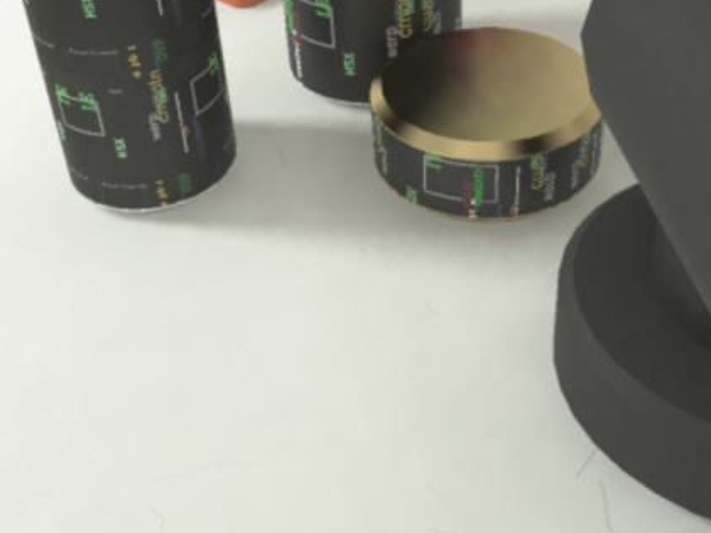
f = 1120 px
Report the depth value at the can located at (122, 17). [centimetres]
35.9
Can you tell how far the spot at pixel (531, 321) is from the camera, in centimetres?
36.4
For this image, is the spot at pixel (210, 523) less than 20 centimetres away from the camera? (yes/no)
No.
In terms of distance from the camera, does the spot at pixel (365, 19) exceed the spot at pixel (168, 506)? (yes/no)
Yes.
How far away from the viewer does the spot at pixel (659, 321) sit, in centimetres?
31.2
